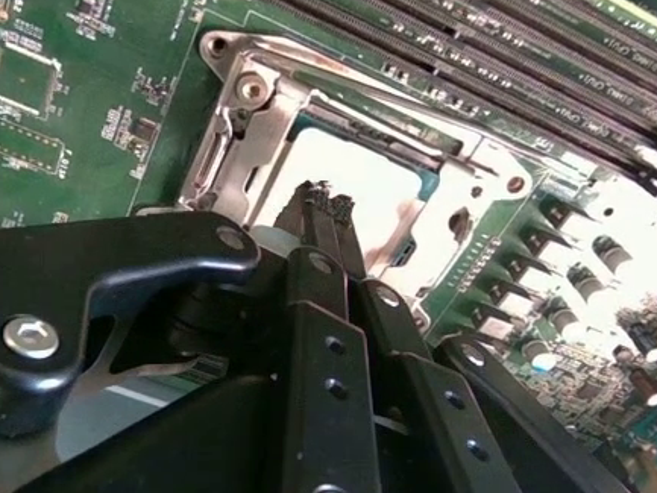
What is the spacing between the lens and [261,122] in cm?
16.0

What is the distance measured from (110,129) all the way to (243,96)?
0.041 meters

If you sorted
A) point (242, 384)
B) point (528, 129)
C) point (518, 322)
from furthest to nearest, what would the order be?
point (518, 322) → point (528, 129) → point (242, 384)

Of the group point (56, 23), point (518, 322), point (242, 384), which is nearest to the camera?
point (242, 384)

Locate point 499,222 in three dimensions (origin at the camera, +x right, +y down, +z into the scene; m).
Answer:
(0.052, -0.007, 0.189)

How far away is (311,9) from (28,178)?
95 mm

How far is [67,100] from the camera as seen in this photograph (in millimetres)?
160

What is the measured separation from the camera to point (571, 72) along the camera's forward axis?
0.167 meters

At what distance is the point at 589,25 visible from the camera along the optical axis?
160 mm

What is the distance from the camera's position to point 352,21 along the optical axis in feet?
0.502

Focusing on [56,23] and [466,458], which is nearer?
[466,458]

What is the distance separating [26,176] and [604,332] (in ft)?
0.642

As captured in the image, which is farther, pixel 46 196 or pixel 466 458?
pixel 46 196

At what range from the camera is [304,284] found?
11.1 cm

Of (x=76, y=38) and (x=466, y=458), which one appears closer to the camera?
(x=466, y=458)

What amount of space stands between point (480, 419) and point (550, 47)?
0.108 meters

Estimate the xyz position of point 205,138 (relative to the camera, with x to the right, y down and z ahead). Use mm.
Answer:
(-34, -30, 163)

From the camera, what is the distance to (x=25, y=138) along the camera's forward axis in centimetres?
16.4

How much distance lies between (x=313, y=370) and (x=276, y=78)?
9.4 cm

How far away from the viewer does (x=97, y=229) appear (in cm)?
9.5

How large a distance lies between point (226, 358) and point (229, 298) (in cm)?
1.2

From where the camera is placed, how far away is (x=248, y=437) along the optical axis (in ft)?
0.253

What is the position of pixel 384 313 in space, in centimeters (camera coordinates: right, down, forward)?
(1.1, 1.4, 12.3)
